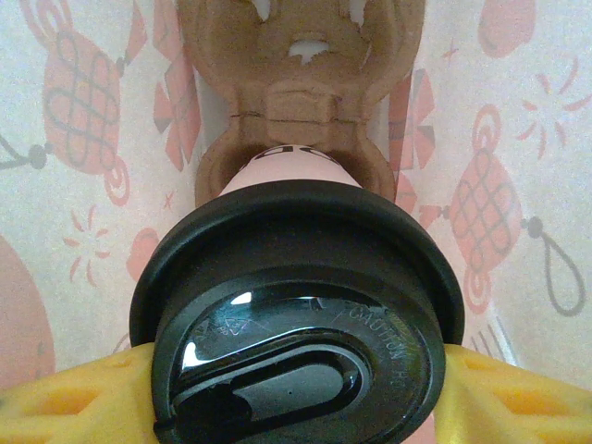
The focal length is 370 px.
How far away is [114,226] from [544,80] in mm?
124

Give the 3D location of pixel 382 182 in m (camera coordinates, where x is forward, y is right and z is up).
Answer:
(0.194, 0.046, 0.023)

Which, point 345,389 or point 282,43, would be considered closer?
point 345,389

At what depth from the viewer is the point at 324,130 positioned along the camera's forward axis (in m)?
0.182

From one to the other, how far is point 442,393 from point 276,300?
47mm

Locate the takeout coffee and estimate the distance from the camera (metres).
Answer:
(296, 305), 0.073 metres

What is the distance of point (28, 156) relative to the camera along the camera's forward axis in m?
0.075

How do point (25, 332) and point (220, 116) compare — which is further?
point (220, 116)

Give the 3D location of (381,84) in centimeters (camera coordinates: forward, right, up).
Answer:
(17.3, 4.1, 6.7)

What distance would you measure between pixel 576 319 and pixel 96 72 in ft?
0.433

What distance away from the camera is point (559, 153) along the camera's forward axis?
8.2 centimetres

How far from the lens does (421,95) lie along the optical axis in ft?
0.524

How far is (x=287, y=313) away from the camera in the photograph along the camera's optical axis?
7.4cm

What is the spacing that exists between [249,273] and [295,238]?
1.2cm

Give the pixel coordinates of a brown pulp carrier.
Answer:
[296,83]

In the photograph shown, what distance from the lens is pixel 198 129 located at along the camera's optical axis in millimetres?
205

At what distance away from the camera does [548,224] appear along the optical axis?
0.281 feet

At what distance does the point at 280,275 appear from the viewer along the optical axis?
7.0 centimetres

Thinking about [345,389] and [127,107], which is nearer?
[345,389]
